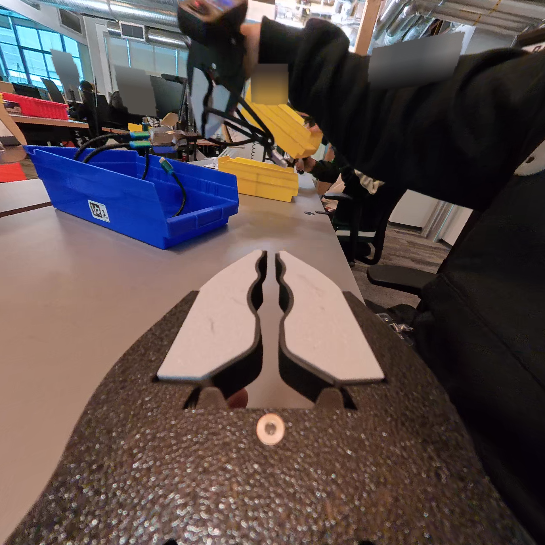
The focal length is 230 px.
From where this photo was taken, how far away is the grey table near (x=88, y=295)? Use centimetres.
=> 24.7cm
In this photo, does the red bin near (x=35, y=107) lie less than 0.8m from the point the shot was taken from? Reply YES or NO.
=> NO
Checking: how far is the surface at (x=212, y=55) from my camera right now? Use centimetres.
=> 33.5cm
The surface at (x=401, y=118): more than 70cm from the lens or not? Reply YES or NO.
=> NO
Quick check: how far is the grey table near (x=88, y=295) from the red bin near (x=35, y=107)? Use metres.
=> 2.290m
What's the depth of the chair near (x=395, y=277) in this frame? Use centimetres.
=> 48.8cm
